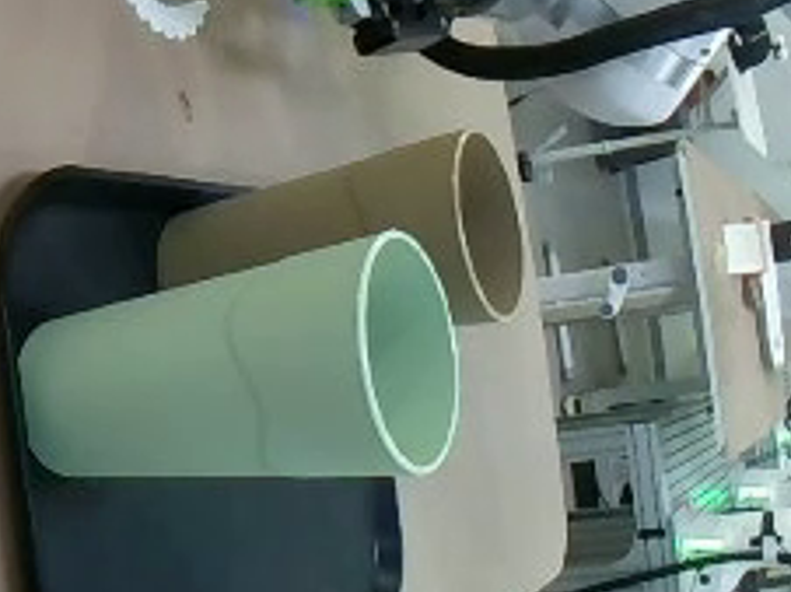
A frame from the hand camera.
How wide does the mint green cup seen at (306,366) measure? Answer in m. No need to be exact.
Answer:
0.07
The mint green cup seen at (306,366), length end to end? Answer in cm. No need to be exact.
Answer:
17
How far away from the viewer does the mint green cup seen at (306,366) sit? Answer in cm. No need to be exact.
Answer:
42
